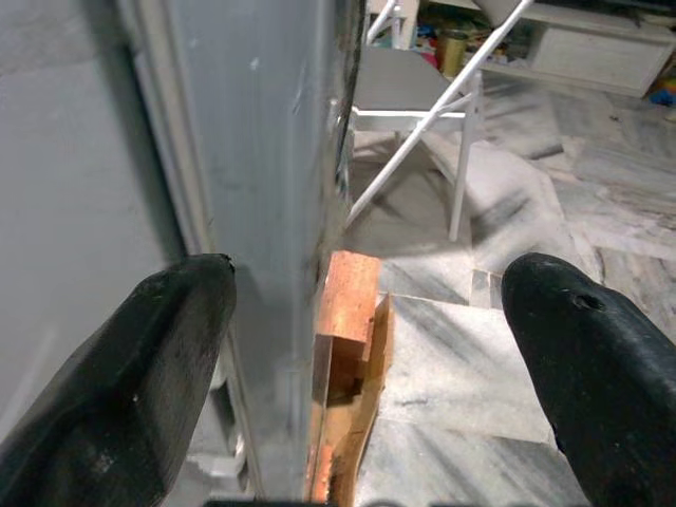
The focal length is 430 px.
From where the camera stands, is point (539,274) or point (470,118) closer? point (539,274)
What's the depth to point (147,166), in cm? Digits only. 9.1
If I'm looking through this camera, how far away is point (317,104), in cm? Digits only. 9.0
